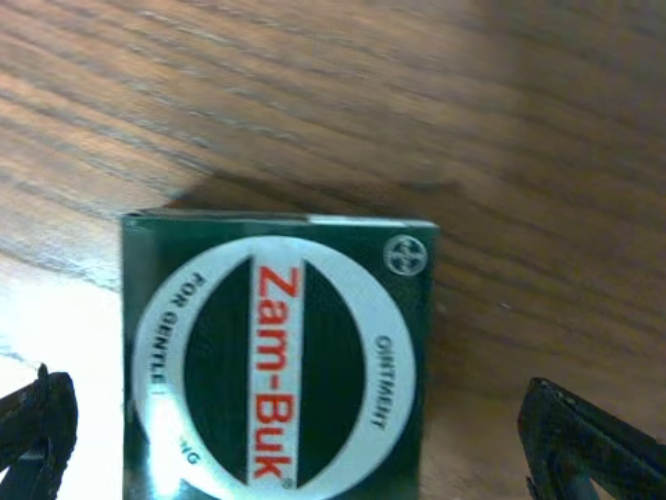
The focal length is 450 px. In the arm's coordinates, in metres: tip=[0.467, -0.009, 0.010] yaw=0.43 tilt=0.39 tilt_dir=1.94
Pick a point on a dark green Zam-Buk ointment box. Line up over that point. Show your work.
Dark green Zam-Buk ointment box: pixel (274, 349)
Going straight down, the gripper lands at: (296, 413)
Gap right in the picture ~ -0.004 m
Gap up in the picture ~ 0.015 m
Picture right, in the arm's axes = (cos(yaw), sin(yaw)) = (cos(0.43), sin(0.43)) = (0.909, 0.417)
Picture up, in the arm's axes = (-sin(yaw), cos(yaw)) = (-0.417, 0.909)
Move = gap right * picture right + gap up * picture up = -0.004 * (0.909, 0.417) + 0.015 * (-0.417, 0.909) = (-0.010, 0.012) m
New position = tip + move = (0.467, -0.009) + (-0.010, 0.012) = (0.457, 0.003) m
Distance to move = sqrt((-0.010)**2 + 0.012**2) = 0.016 m
Lined up before the move (within 0.02 m)? 0.016 < 0.02, so yes
